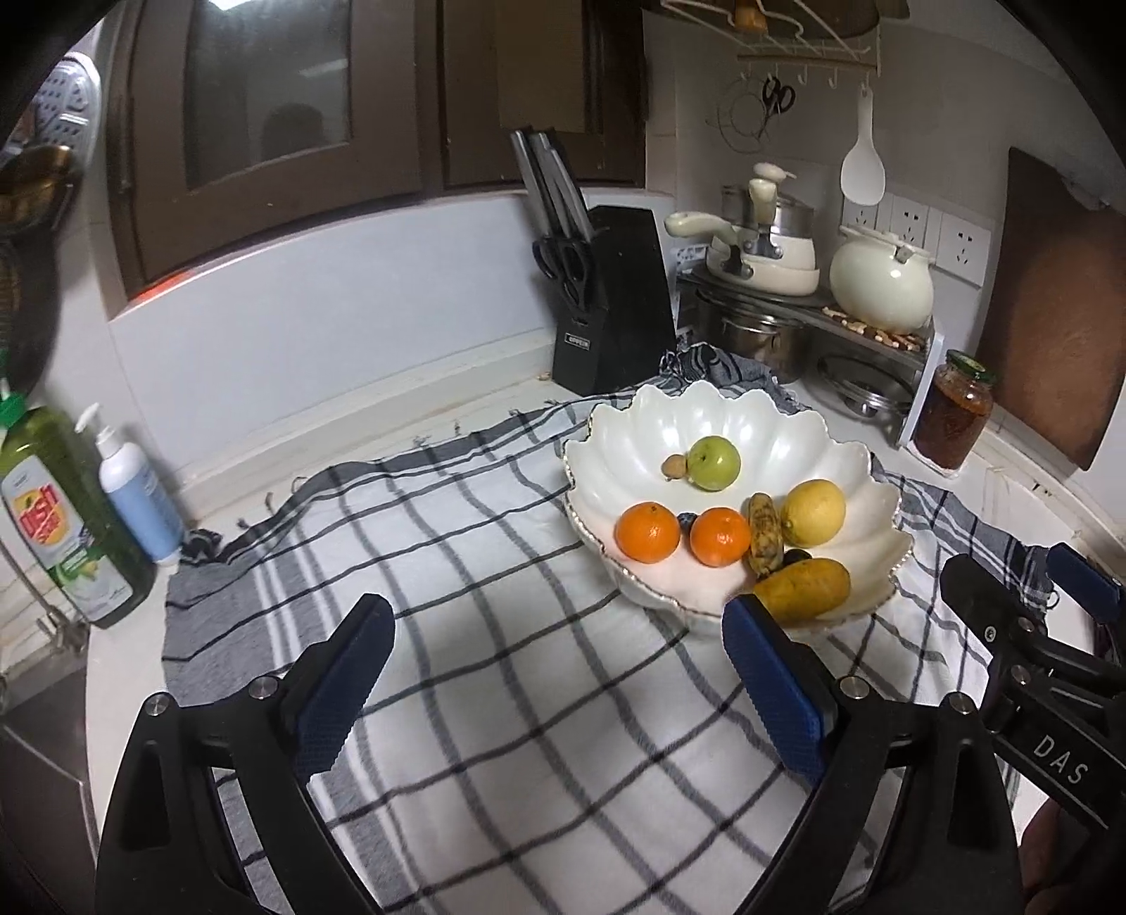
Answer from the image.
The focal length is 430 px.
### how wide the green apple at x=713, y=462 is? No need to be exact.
5 cm

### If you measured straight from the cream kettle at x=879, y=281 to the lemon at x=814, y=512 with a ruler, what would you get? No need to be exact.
36 cm

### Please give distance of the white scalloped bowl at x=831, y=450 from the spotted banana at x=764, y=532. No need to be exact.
14 cm

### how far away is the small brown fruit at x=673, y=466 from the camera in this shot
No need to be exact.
39 cm

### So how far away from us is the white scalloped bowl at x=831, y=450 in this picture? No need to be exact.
36 cm

